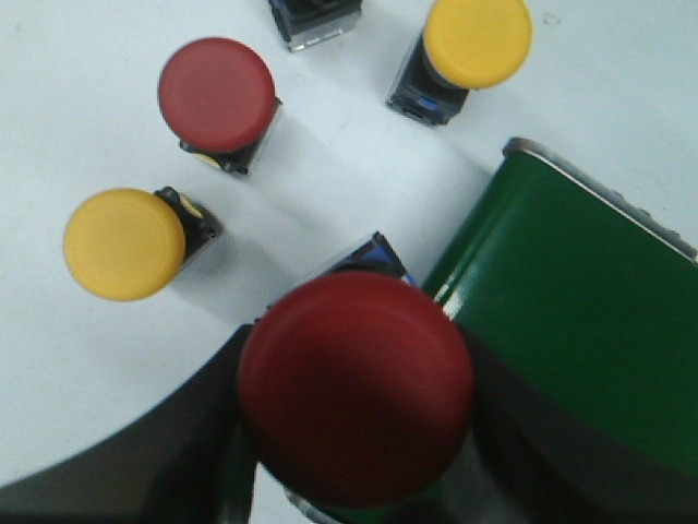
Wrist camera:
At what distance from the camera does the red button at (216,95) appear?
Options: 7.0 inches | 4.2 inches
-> 7.0 inches
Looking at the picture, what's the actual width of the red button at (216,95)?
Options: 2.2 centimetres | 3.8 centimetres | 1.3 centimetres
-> 3.8 centimetres
